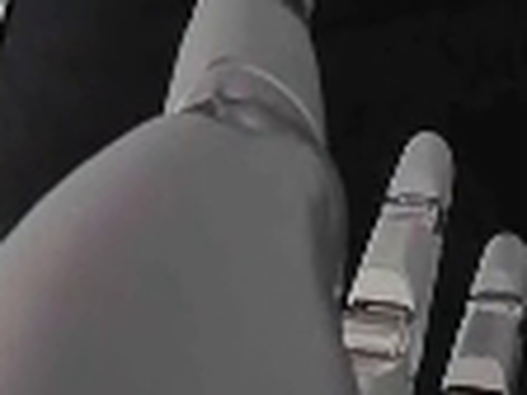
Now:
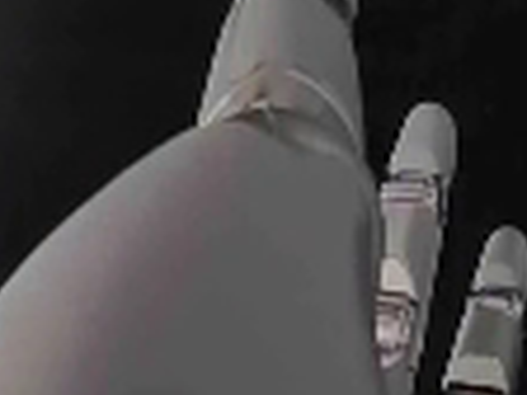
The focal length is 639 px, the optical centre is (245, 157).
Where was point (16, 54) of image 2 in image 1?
[78, 33]
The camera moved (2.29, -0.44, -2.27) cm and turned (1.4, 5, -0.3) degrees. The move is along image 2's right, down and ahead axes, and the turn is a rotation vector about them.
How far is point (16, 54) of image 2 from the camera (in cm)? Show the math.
Same point in image 1: (78, 33)
Lens distortion: too large to triangulate
Depth ≈ 133.8 cm
